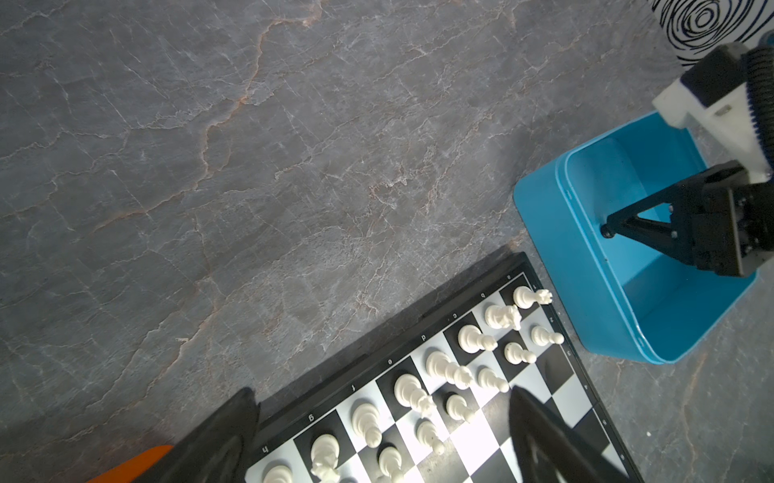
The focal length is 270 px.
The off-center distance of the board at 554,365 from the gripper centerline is 5.9 in right.
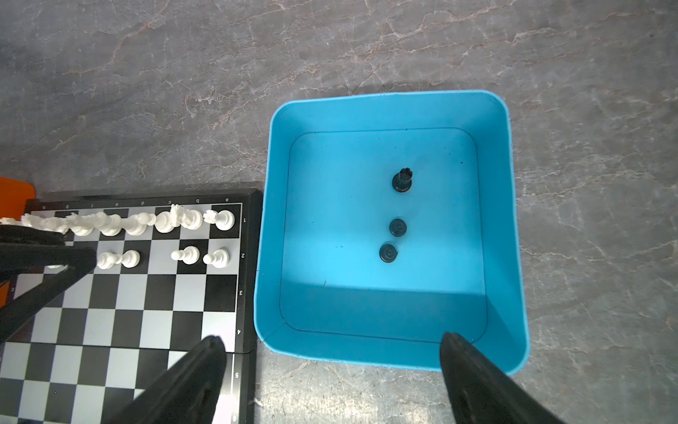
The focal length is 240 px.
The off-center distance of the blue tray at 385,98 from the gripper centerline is 1.8 in right.
